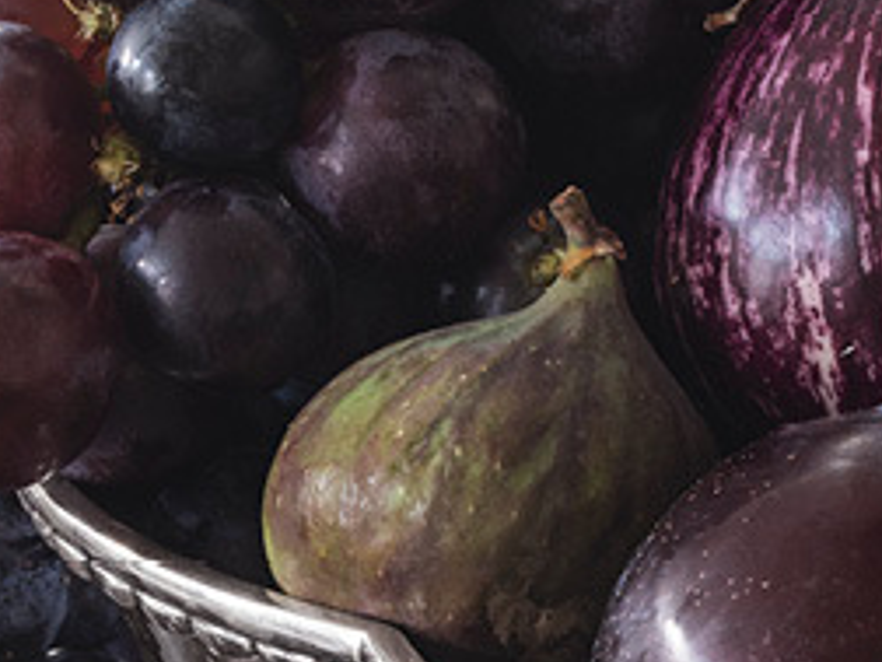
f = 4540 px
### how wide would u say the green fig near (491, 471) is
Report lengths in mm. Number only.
40

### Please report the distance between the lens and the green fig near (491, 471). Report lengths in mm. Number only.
418

